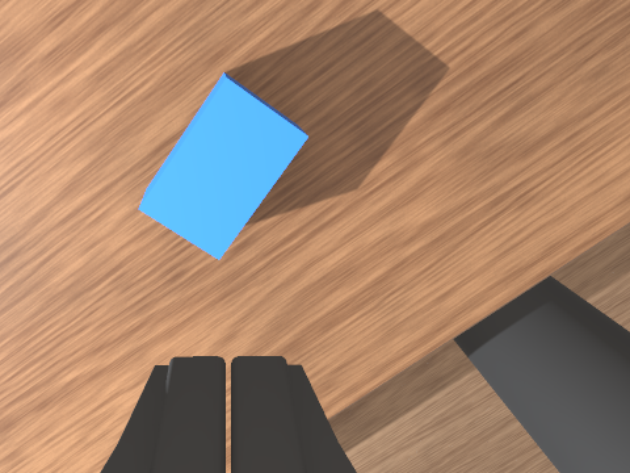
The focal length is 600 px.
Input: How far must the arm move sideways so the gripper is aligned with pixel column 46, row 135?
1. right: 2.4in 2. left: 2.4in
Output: 2
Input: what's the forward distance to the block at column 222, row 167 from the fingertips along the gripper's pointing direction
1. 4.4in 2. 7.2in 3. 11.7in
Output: 1
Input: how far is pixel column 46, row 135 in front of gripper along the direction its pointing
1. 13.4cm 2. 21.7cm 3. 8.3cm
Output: 1
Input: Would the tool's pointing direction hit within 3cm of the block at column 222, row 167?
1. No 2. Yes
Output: 2
